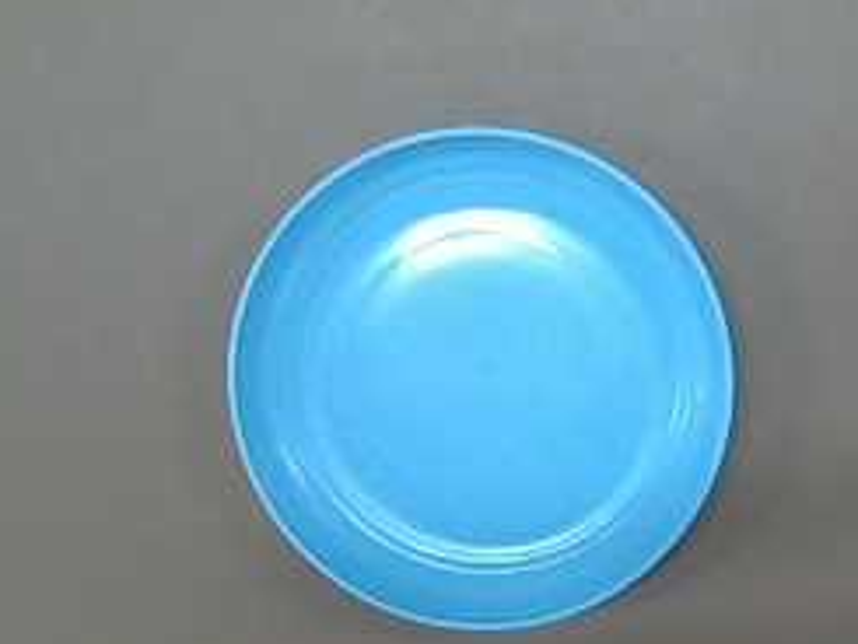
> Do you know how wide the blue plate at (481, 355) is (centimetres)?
19.9 cm
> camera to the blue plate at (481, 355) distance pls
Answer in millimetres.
550 mm
